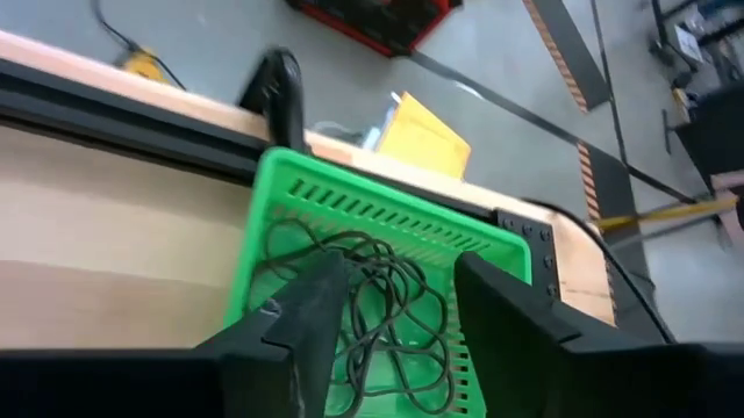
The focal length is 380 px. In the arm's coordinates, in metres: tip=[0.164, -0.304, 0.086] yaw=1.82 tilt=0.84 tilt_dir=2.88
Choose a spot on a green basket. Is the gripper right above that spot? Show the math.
Green basket: pixel (308, 191)
Where the gripper would land: (295, 300)
Gap right in the image ~ -0.009 m, ignoring height (the point only appears right of the landing spot because of the viewpoint)
Gap up in the image ~ 0.045 m
Image right, in the arm's axes = (cos(yaw), sin(yaw)) = (cos(1.82), sin(1.82)) = (-0.247, 0.969)
Image up, in the arm's axes = (-sin(yaw), cos(yaw)) = (-0.969, -0.247)
Move = gap right * image right + gap up * image up = -0.009 * (-0.247, 0.969) + 0.045 * (-0.969, -0.247) = (-0.041, -0.020) m
Goal = tip + move = (0.164, -0.304) + (-0.041, -0.020) = (0.123, -0.324) m
Distance to move = sqrt((-0.041)**2 + (-0.020)**2) = 0.046 m
Lined up (within 0.02 m)? 0.046 >= 0.02, so no
